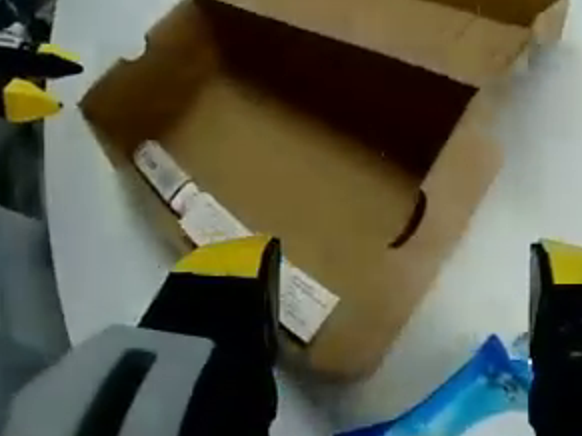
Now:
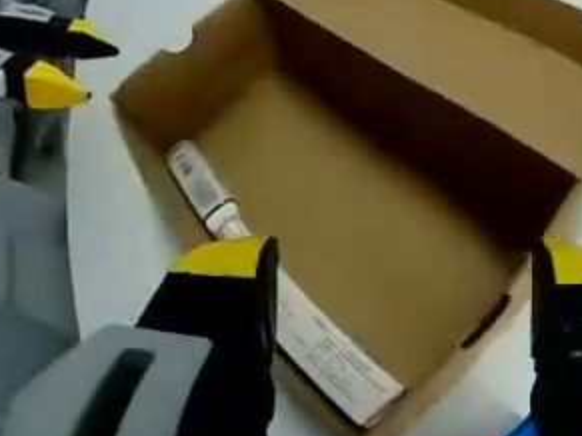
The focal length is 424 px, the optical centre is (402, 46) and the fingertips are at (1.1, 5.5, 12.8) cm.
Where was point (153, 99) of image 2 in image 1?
[115, 102]
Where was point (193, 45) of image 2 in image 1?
[146, 51]
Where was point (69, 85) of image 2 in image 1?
[42, 97]
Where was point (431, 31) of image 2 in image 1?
[352, 6]
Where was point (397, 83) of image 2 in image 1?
[324, 47]
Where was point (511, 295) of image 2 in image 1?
[427, 191]
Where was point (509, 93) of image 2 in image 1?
[419, 39]
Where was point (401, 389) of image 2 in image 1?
[337, 299]
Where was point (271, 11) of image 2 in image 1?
[211, 12]
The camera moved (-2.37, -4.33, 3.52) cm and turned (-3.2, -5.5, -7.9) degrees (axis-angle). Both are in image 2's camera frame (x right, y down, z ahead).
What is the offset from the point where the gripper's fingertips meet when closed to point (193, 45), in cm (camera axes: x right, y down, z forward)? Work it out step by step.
Match in image 1: (146, 51)
Lens distortion: too large to triangulate
Depth ≈ 31.0 cm
Right of the camera ≈ -16.8 cm
Down from the camera ≈ -0.2 cm
Offset = (right, down, depth) - fingertips = (-16.8, -0.2, 31.0) - (1.1, 5.5, 12.8) = (-17.9, -5.7, 18.2) cm
Is that point where the fingertips would close? no
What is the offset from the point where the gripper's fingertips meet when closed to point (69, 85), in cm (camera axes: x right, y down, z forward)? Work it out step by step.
Match in image 1: (42, 97)
Lens distortion: too large to triangulate
Depth ≈ 21.8 cm
Right of the camera ≈ -22.3 cm
Down from the camera ≈ 2.5 cm
Offset = (right, down, depth) - fingertips = (-22.3, 2.5, 21.8) - (1.1, 5.5, 12.8) = (-23.4, -3.0, 9.0) cm
Is that point where the fingertips would close? no
